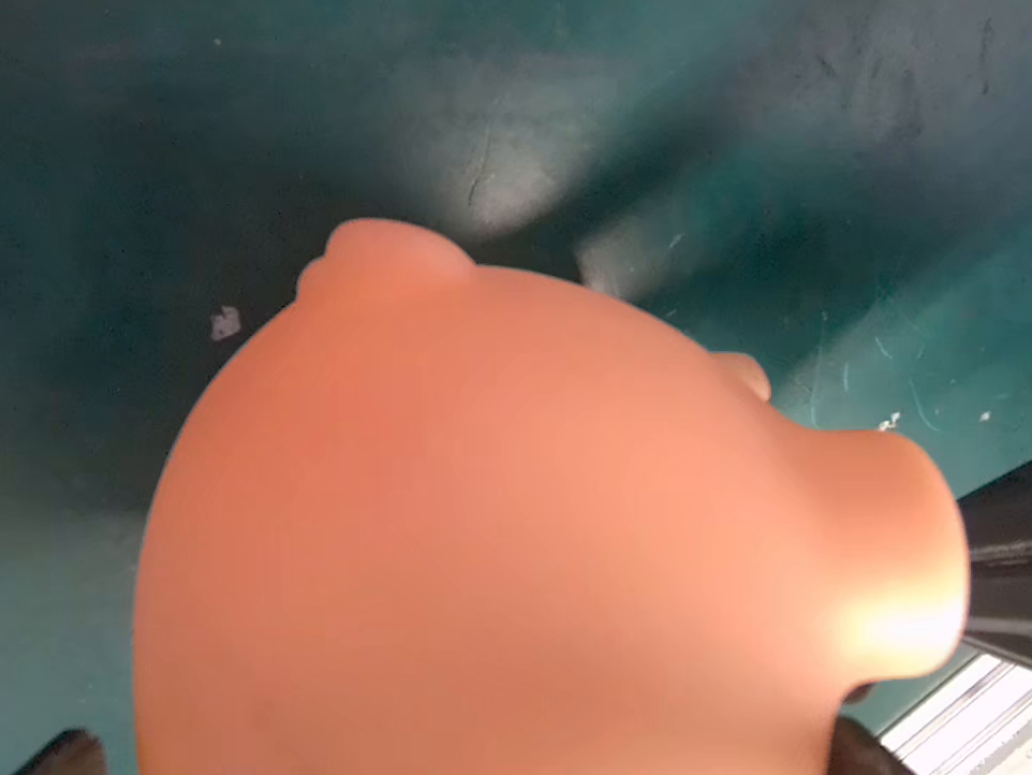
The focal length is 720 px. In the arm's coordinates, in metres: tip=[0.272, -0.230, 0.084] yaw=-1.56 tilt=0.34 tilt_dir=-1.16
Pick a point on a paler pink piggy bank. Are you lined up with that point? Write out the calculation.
Paler pink piggy bank: pixel (522, 600)
Where the gripper would land: (454, 705)
Gap right in the image ≈ 0.006 m
Gap up in the image ≈ 0.019 m
Image right, in the arm's axes = (cos(yaw), sin(yaw)) = (cos(-1.56), sin(-1.56)) = (0.011, -1.000)
Image up, in the arm's axes = (-sin(yaw), cos(yaw)) = (1.000, 0.011)
Move = gap right × image right + gap up × image up = 0.006 × (0.011, -1.000) + 0.019 × (1.000, 0.011) = (0.019, -0.006) m
Goal = tip + move = (0.272, -0.230) + (0.019, -0.006) = (0.291, -0.236) m
Length of the move = √(0.019² + (-0.006)²) = 0.01992 m
Lined up (within 0.02 m)? 0.01992 < 0.02, so yes
